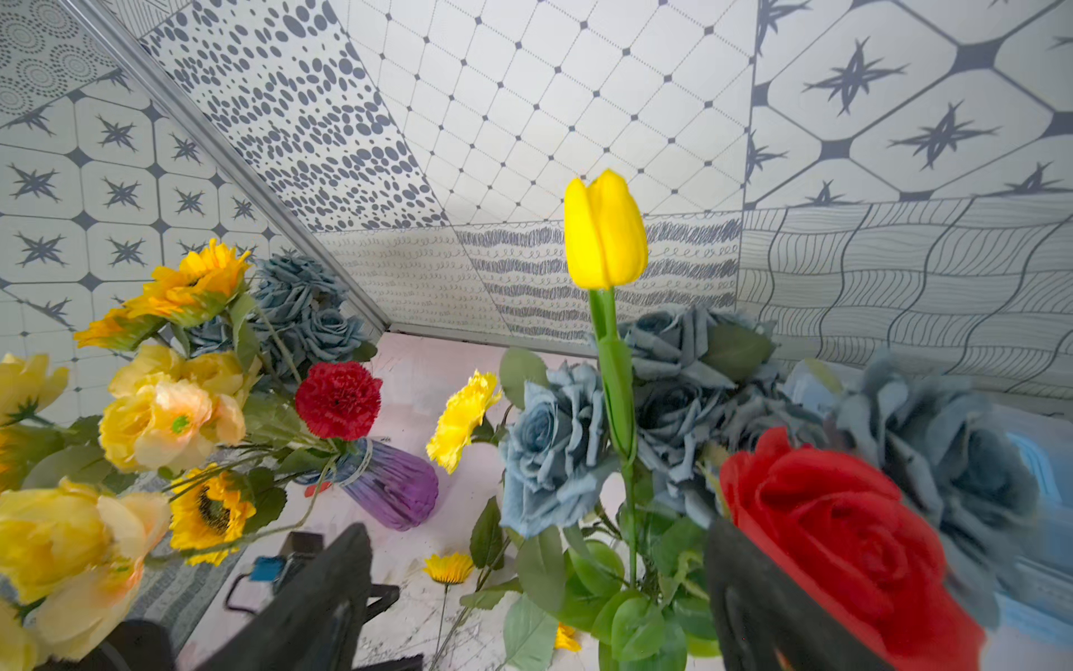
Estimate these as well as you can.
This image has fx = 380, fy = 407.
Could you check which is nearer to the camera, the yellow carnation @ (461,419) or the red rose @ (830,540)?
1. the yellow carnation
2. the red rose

2

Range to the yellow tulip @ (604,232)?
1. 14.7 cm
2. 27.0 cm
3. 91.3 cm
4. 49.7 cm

1

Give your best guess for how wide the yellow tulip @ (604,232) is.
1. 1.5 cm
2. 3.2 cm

2

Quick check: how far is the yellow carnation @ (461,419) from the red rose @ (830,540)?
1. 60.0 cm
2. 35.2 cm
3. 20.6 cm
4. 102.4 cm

3

